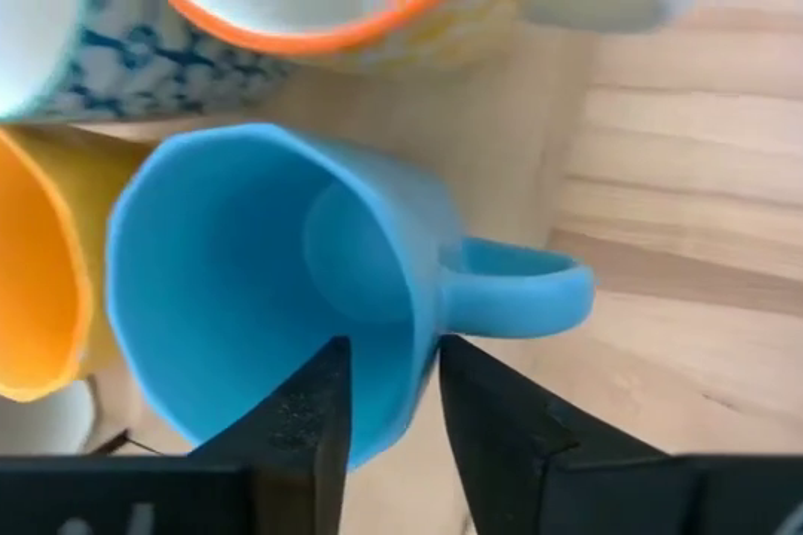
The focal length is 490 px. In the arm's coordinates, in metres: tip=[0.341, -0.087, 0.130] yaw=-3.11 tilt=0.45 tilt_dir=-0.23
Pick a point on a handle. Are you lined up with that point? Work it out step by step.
Handle: at (515, 292)
Spot straight below the gripper: (498, 245)
Error right in the image ≈ 0.022 m
Error up in the image ≈ 0.013 m (measured in the arm's xy plane; from this camera angle, the point appears below the landing spot)
Image right, in the arm's axes = (cos(yaw), sin(yaw)) = (cos(-3.11), sin(-3.11)) = (-1.000, -0.032)
Image up, in the arm's axes = (-sin(yaw), cos(yaw)) = (0.032, -1.000)
Move = error right × image right + error up × image up = 0.022 × (-1.000, -0.032) + 0.013 × (0.032, -1.000) = (-0.022, -0.014) m
Target = tip + move = (0.341, -0.087) + (-0.022, -0.014) = (0.319, -0.101) m
Distance to move = √((-0.022)² + (-0.014)²) = 0.026 m
Lined up (within 0.02 m)? 0.026 ≥ 0.02, so no
